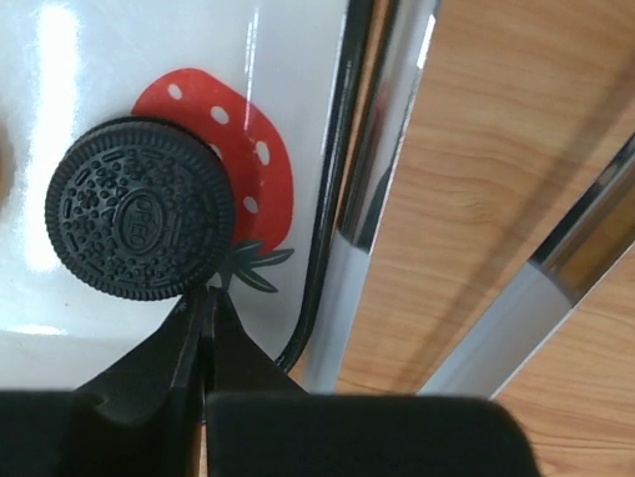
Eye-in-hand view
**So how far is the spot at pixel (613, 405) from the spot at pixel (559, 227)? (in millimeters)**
About 73 mm

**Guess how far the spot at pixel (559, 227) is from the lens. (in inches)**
About 6.2 in

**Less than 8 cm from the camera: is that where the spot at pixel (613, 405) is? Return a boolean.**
False

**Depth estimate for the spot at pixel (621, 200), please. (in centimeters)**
About 15.4 cm

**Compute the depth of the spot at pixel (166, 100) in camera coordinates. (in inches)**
About 4.9 in

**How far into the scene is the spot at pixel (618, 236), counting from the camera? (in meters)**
About 0.158 m

